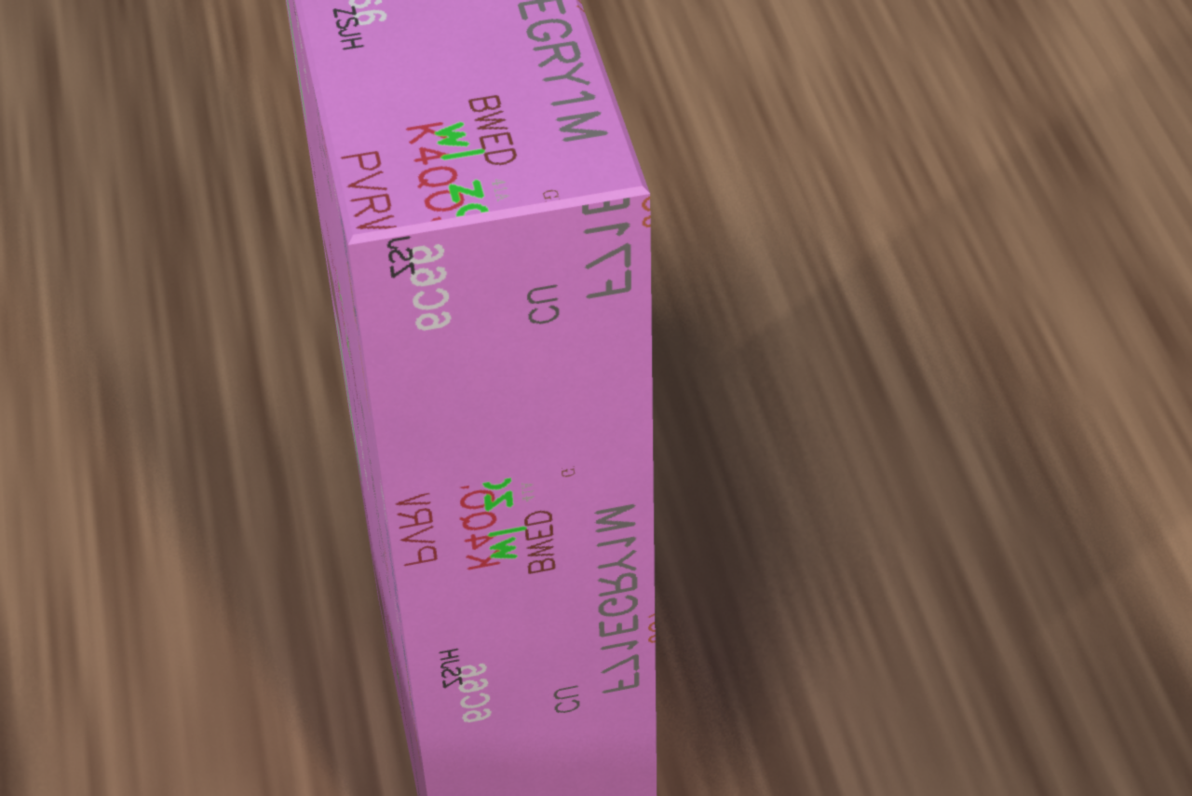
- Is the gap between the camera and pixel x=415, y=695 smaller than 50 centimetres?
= yes
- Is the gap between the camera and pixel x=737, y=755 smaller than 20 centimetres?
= no
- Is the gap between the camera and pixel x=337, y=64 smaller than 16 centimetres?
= no
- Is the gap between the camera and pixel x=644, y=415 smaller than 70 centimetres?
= yes
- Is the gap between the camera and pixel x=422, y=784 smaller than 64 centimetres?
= yes
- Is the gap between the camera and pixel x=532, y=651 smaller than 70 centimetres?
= yes
